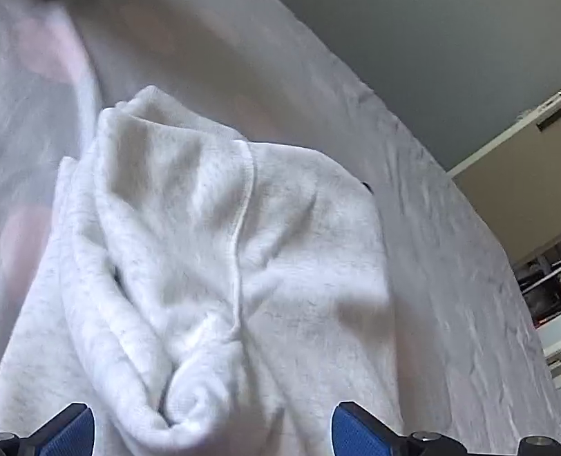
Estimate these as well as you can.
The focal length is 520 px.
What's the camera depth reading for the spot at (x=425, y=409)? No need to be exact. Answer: 0.49 m
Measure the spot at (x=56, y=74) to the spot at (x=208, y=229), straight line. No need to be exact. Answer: 0.18 m
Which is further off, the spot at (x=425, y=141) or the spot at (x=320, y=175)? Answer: the spot at (x=425, y=141)
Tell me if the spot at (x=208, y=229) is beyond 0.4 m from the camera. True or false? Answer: false
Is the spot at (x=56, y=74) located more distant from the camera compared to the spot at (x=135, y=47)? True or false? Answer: false
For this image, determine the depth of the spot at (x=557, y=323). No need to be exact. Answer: 3.10 m
